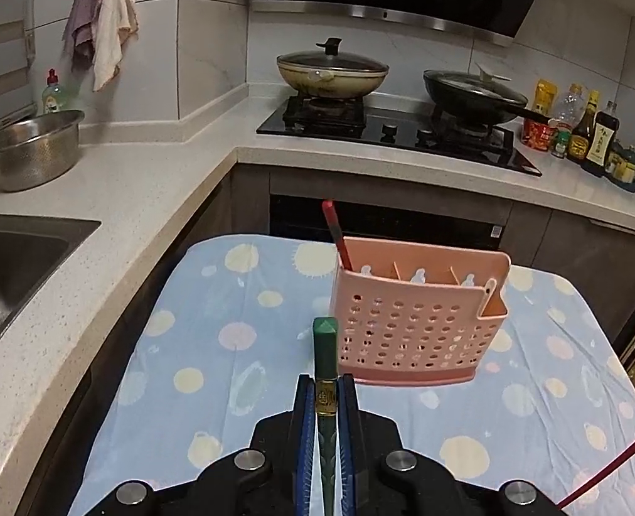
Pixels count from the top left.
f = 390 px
Prompt: Camera distance of the spot at pixel (46, 460) in cm? No need to be exact. Say it as you would aloud.
Response: twenty-six centimetres

Prompt: Would you say the spot at pixel (625, 334) or the spot at pixel (375, 383) is farther from the camera?
Response: the spot at pixel (625, 334)

Prompt: Report the depth value at the spot at pixel (396, 105). Report lengths in cm. No need to be exact. Say it as you would aloud.
Response: one hundred twenty-seven centimetres

Prompt: Distance of the spot at pixel (414, 510) from camera < 3.7 centimetres?
Response: no

Prompt: From the camera, how far is the spot at pixel (442, 314) in cm? No need to be exact. Say it as you would aloud.
Response: thirty-four centimetres

Prompt: Checking: how far is the spot at pixel (396, 105) from the spot at pixel (622, 208) in cm? No need to be exact. Say it as you would aloud.
Response: eighty-two centimetres

